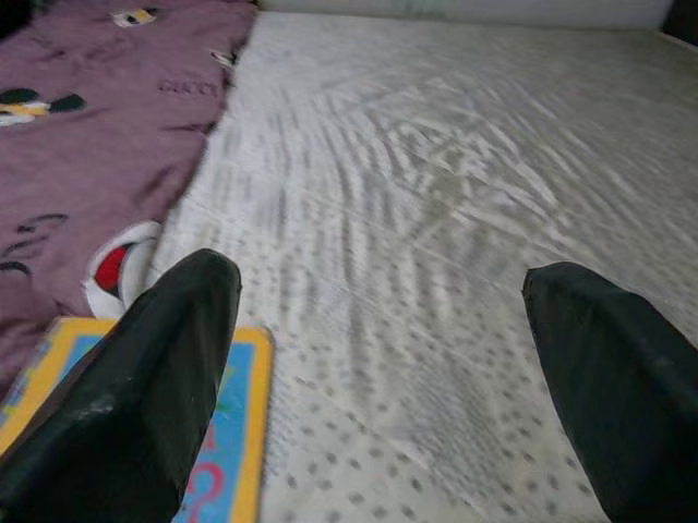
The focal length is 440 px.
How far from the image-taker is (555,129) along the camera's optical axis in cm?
75.7

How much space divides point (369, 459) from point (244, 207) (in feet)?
1.05

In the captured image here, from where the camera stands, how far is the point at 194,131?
629mm

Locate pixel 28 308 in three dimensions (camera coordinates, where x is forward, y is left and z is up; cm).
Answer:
(33.4, 24.5, -4.0)

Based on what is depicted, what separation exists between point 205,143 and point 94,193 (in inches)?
7.18

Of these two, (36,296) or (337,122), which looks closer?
(36,296)

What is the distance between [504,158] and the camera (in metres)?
0.66

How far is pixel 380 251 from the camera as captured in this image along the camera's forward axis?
47.0 cm

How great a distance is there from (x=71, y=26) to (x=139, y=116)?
0.44m

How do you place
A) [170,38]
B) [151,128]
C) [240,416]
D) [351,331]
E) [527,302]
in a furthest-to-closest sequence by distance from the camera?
[170,38] > [151,128] > [351,331] > [240,416] > [527,302]

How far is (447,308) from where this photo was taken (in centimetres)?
41.2

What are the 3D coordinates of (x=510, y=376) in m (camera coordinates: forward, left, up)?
(0.359, -0.129, -0.098)

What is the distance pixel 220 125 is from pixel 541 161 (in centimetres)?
48.5

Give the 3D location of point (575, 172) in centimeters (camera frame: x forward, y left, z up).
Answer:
(63.9, -32.3, 12.0)

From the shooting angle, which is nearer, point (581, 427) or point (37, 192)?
point (581, 427)

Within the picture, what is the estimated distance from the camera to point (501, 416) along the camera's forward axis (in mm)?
331

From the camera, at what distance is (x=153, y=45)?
858 mm

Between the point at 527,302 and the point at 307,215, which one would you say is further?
the point at 307,215

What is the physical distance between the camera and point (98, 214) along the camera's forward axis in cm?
45.0

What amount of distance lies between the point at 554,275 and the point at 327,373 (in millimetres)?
279

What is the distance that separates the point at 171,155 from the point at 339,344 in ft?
1.16

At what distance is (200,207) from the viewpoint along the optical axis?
508 millimetres

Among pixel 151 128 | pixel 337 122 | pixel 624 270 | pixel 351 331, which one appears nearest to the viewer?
pixel 351 331
